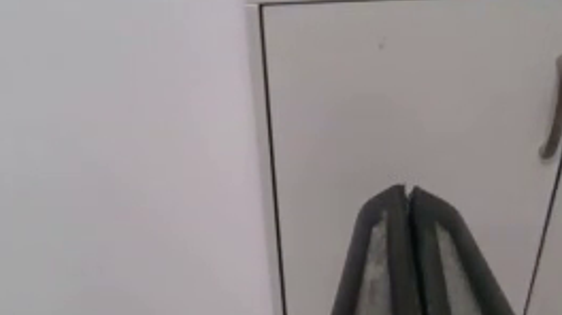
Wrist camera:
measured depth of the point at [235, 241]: 926 millimeters
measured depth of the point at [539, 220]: 587 millimeters
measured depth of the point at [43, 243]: 911 millimeters
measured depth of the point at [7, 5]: 743 millimeters
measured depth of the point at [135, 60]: 780 millimeters
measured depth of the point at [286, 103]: 496 millimeters
